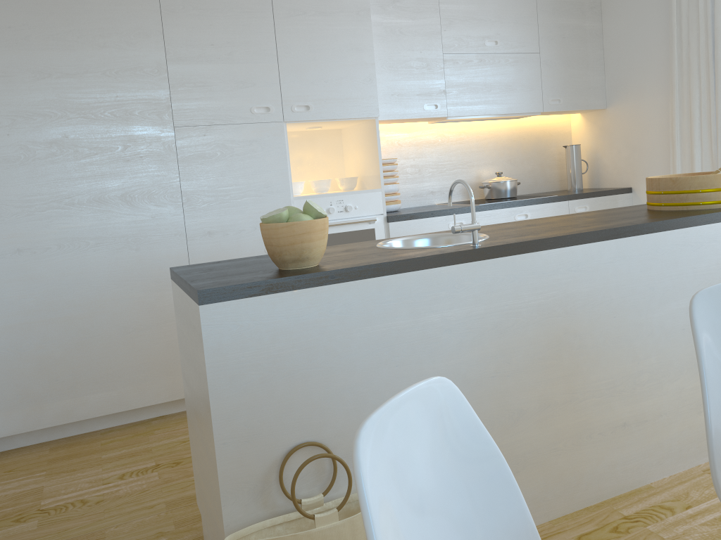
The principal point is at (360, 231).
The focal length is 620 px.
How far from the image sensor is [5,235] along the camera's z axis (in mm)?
2989

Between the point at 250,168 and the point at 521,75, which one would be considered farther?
the point at 521,75

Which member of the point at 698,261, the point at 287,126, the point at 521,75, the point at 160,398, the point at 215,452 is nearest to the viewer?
the point at 215,452

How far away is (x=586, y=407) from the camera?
83.8 inches

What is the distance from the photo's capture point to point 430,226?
12.9ft

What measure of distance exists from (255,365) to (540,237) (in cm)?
102

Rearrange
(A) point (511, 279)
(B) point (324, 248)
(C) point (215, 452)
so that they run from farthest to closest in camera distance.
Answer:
(A) point (511, 279)
(B) point (324, 248)
(C) point (215, 452)

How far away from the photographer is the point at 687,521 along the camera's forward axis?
6.62ft

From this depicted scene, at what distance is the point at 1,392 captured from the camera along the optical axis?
3013 mm

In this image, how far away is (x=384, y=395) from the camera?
182 centimetres

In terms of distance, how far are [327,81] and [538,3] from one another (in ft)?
5.98

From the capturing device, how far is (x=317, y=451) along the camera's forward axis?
1.74 m

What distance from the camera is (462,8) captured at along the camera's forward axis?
417cm

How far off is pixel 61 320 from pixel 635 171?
3.87 meters

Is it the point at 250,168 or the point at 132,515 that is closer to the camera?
the point at 132,515

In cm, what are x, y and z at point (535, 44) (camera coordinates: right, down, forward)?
(124, -132, 443)

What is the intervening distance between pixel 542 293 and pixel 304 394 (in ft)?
2.78

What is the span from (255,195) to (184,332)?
1.59 m

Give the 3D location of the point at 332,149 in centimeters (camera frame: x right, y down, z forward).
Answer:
(-19, -56, 425)

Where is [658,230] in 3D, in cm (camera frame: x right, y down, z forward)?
(107, 0, 223)

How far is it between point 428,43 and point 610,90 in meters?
1.55

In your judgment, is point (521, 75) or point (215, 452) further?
point (521, 75)

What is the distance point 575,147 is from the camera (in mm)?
4791
